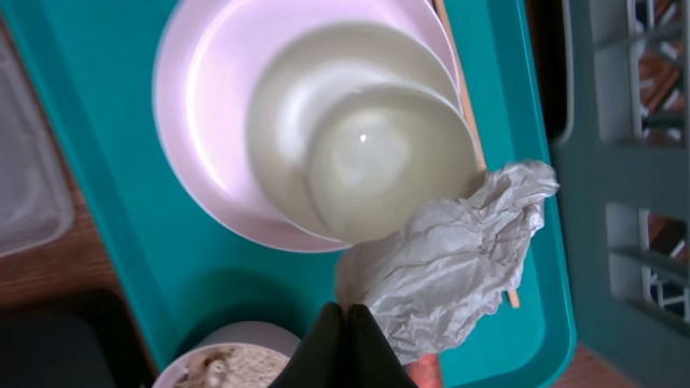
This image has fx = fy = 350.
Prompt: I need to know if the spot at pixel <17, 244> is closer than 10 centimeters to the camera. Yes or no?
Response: no

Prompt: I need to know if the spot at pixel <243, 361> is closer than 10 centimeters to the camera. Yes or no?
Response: no

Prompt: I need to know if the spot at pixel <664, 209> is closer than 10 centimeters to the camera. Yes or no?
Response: no

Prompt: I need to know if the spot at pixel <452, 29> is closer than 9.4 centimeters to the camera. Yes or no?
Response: no

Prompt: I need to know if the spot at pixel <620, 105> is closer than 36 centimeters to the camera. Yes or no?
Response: yes

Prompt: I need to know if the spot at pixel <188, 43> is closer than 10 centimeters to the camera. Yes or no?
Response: no

